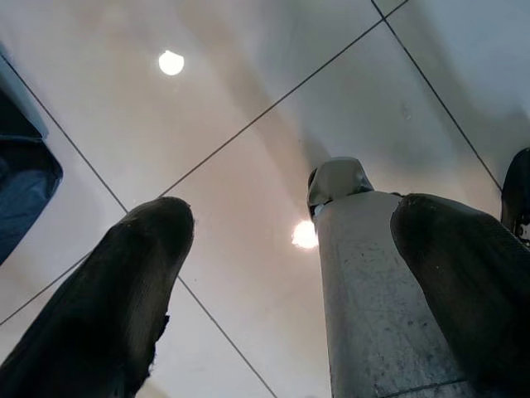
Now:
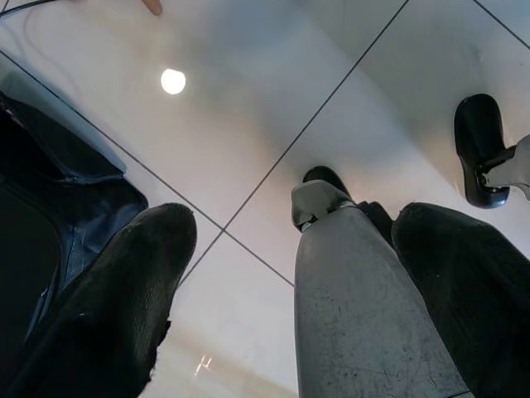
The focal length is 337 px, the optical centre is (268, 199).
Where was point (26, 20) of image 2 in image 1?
out of view
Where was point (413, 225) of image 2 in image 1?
on the gripper
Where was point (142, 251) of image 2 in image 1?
on the gripper
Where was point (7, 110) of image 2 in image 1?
out of view
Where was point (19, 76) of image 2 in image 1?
out of view
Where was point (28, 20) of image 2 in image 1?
out of view
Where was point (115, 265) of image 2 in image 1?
on the gripper
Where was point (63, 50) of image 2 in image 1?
out of view
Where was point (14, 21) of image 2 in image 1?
out of view
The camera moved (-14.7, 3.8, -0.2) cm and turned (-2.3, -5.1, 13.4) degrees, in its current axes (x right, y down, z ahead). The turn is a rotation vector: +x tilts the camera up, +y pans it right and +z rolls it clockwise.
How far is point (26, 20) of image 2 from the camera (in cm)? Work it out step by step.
Same point in image 1: out of view, so can't triangulate
Depth ≈ 61.4 cm
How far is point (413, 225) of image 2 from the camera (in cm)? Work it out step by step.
Same point in image 1: it moves with the camera, so can't triangulate
Depth ≈ 9.5 cm
